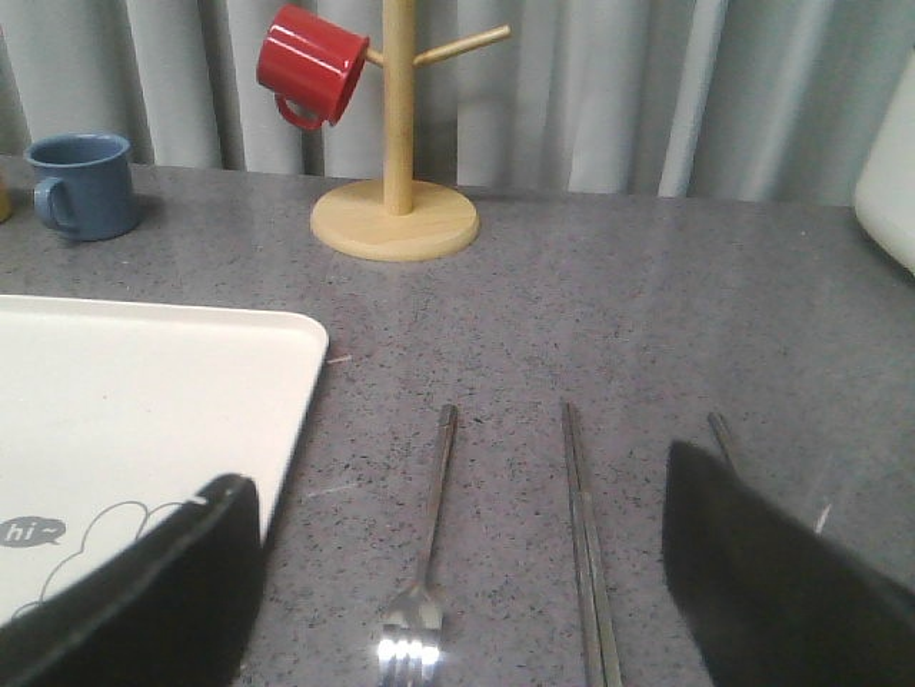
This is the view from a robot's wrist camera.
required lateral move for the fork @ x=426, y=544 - left
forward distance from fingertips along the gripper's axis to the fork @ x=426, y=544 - 18.2 centimeters
